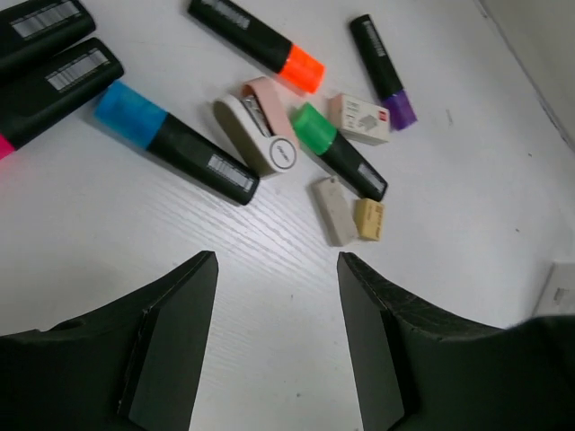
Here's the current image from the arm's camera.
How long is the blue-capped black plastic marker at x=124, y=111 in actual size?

I'd say 10.3 cm.

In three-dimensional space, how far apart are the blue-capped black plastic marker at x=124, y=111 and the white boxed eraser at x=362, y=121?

18.0 cm

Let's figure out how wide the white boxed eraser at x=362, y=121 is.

The white boxed eraser at x=362, y=121: about 3.2 cm.

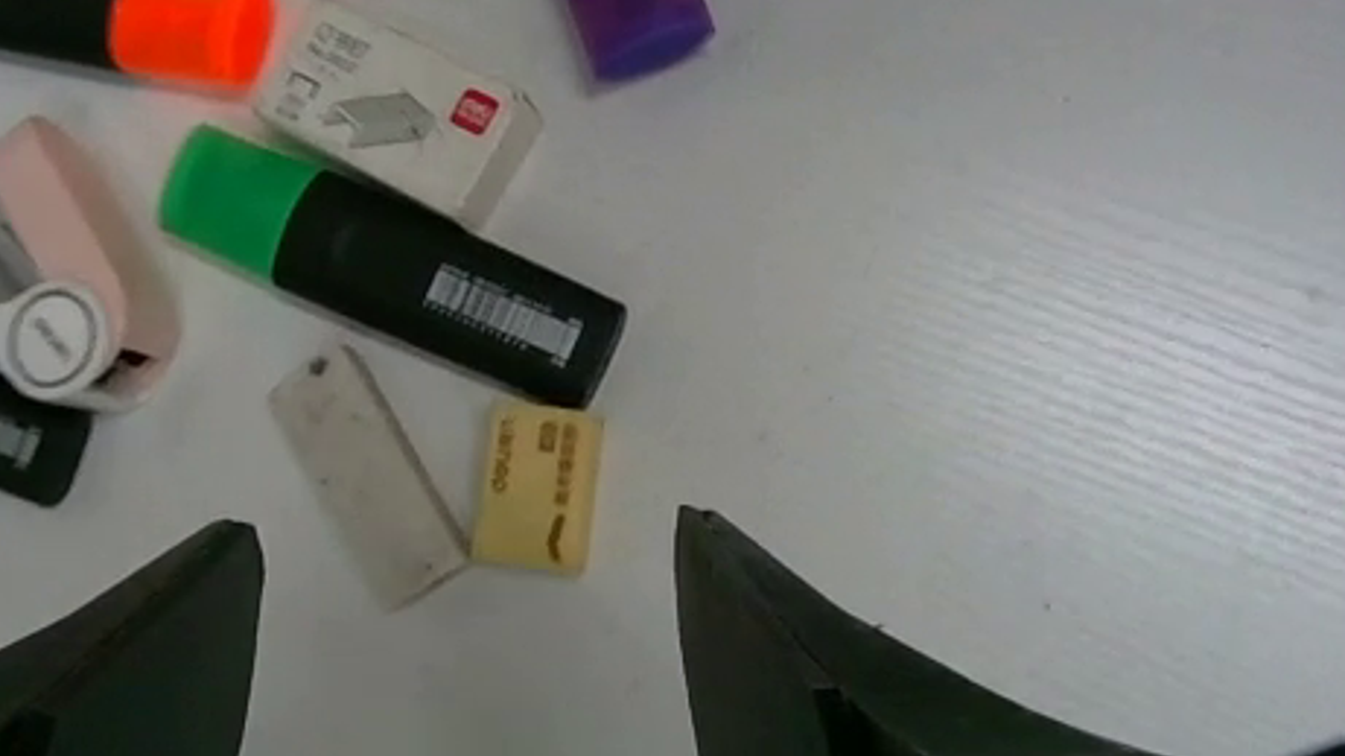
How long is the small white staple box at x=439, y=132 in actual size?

I'd say 5.5 cm.

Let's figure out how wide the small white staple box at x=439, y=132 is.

The small white staple box at x=439, y=132: about 3.0 cm.

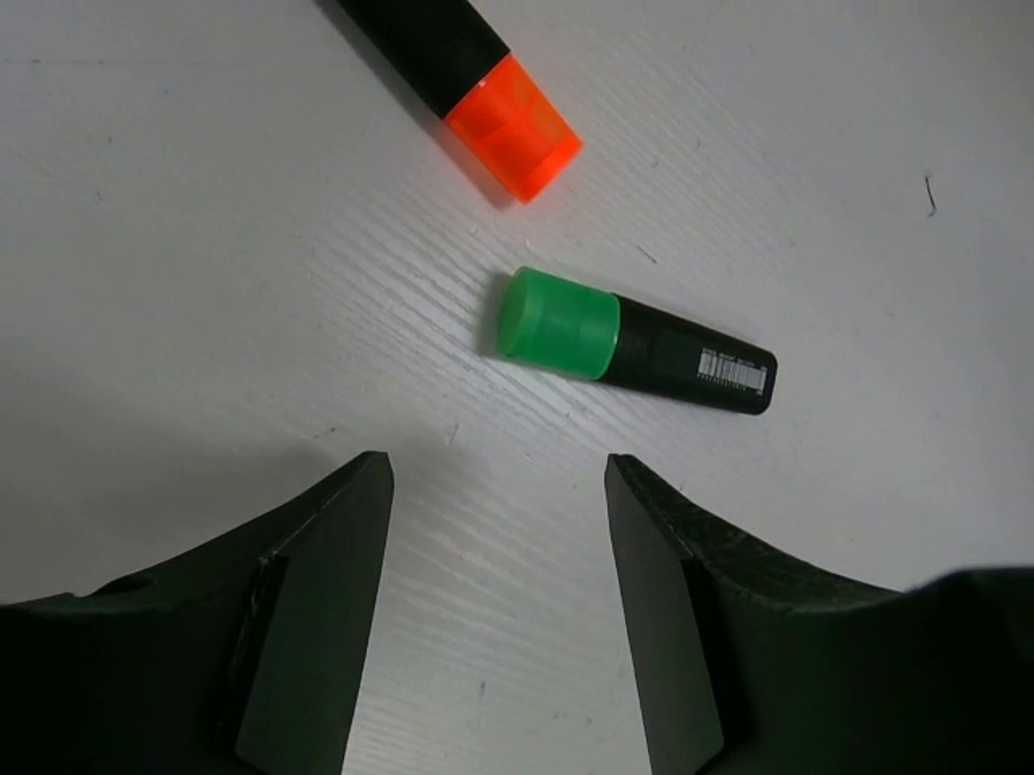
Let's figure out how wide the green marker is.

The green marker: about 2.6 cm.

